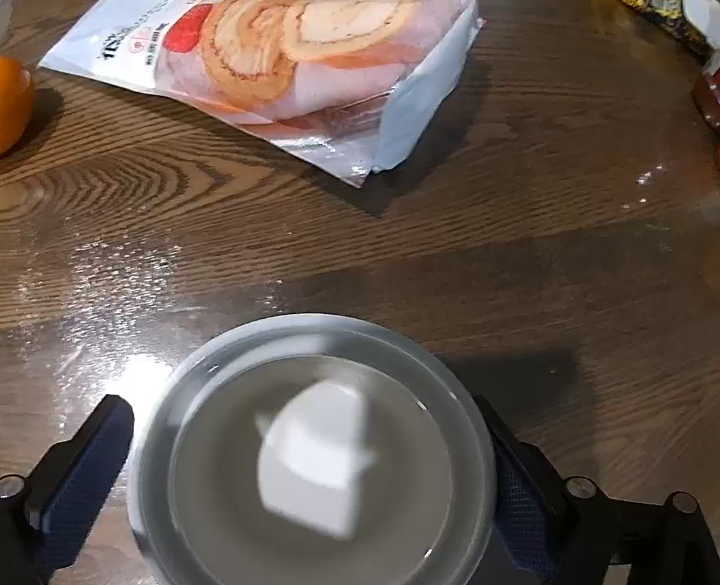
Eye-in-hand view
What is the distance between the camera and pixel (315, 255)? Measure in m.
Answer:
0.163
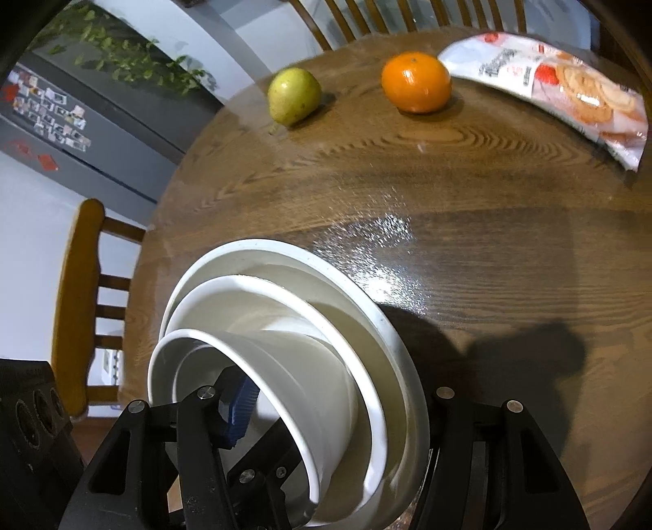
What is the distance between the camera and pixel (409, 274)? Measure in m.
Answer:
0.146
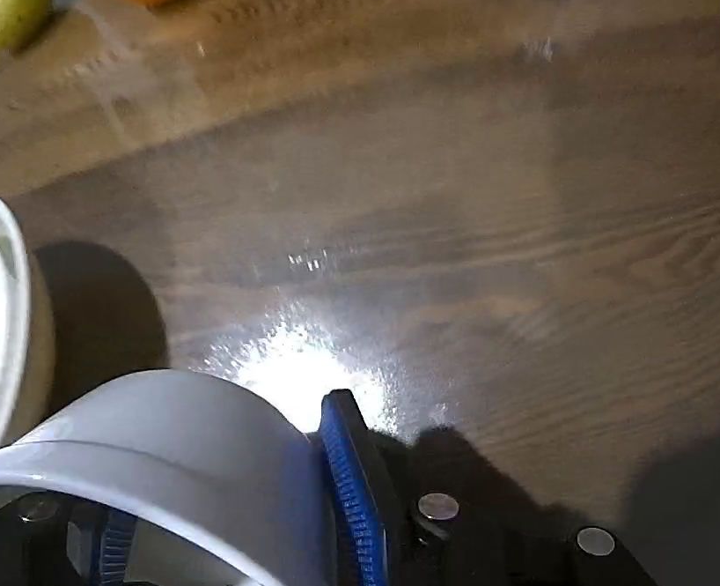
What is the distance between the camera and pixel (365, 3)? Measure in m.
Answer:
0.224
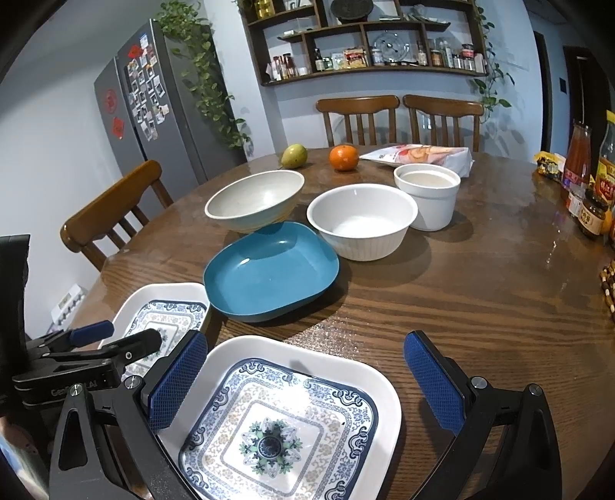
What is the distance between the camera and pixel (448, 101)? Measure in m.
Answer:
0.801
